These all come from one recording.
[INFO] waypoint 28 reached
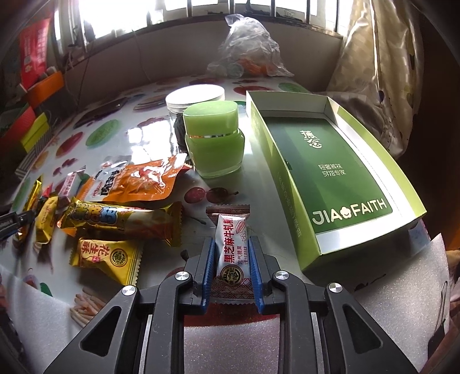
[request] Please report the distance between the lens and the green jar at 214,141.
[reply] 140 mm
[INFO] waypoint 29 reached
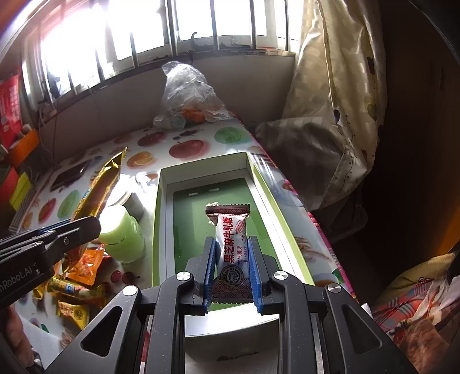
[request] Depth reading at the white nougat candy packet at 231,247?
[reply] 110 mm
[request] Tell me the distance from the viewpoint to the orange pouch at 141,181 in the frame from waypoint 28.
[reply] 141 mm
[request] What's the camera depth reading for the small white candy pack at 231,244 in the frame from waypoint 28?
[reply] 111 mm
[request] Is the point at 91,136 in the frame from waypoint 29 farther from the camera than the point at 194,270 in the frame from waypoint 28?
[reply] yes
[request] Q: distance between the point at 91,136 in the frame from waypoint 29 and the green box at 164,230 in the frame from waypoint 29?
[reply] 595 mm
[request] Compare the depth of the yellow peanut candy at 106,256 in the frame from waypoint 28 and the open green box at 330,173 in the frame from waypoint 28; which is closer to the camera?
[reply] the yellow peanut candy
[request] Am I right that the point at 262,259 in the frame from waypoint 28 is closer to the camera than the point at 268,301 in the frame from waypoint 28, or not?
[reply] no
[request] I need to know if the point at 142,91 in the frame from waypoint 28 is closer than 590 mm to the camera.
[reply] yes
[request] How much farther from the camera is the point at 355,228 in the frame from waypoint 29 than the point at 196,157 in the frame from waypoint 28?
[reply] 412 mm
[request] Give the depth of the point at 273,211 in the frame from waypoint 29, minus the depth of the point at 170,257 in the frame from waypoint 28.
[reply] 90 mm
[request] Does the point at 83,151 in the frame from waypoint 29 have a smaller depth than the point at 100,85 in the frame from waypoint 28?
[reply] no
